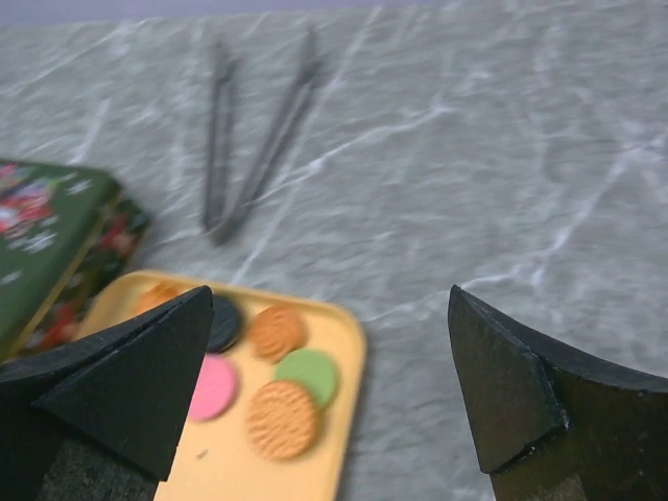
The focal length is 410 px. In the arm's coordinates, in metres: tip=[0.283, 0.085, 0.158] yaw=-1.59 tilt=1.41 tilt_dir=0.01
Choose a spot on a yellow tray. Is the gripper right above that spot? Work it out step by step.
Yellow tray: pixel (216, 464)
Spot straight below the gripper: (367, 389)
Offset right in the picture ~ -0.099 m
Offset up in the picture ~ -0.048 m
Picture right, in the arm's axes = (cos(yaw), sin(yaw)) = (cos(-1.59), sin(-1.59)) = (-0.019, -1.000)
Picture up, in the arm's axes = (-sin(yaw), cos(yaw)) = (1.000, -0.019)
Move = offset right * picture right + offset up * picture up = -0.099 * (-0.019, -1.000) + (-0.048) * (1.000, -0.019) = (-0.046, 0.100) m
Goal = tip + move = (0.283, 0.085) + (-0.046, 0.100) = (0.237, 0.185) m
Distance to move = sqrt((-0.046)**2 + 0.100**2) = 0.110 m
Lined up (within 0.02 m)? 0.110 >= 0.02, so no
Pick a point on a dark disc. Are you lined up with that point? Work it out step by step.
Dark disc: pixel (225, 326)
Spot straight below the gripper: (367, 389)
Offset right in the picture ~ -0.102 m
Offset up in the picture ~ 0.043 m
Picture right, in the arm's axes = (cos(yaw), sin(yaw)) = (cos(-1.59), sin(-1.59)) = (-0.019, -1.000)
Picture up, in the arm's axes = (-sin(yaw), cos(yaw)) = (1.000, -0.019)
Move = offset right * picture right + offset up * picture up = -0.102 * (-0.019, -1.000) + 0.043 * (1.000, -0.019) = (0.045, 0.101) m
Goal = tip + move = (0.283, 0.085) + (0.045, 0.101) = (0.328, 0.186) m
Distance to move = sqrt(0.045**2 + 0.101**2) = 0.111 m
Lined up (within 0.02 m)? 0.111 >= 0.02, so no
